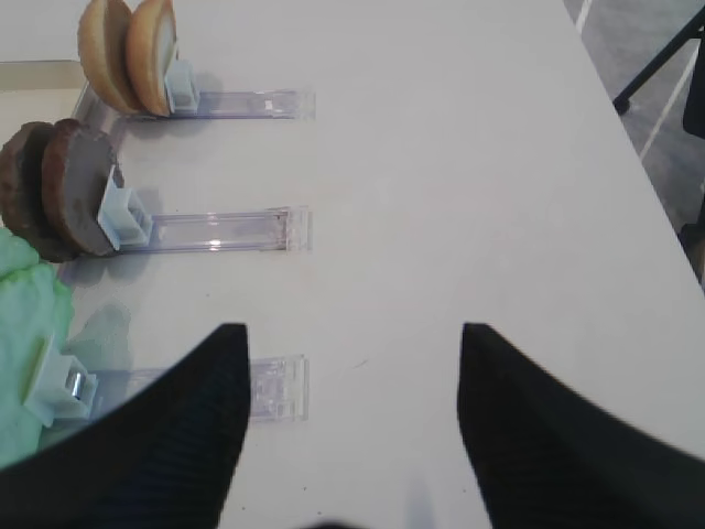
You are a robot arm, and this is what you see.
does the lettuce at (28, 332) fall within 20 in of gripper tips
yes
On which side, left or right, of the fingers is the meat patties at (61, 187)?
left
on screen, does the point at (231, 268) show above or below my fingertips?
above
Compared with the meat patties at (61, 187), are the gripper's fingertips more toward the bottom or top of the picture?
bottom
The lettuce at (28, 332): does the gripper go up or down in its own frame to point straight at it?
down
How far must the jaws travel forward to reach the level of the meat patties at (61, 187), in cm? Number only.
21
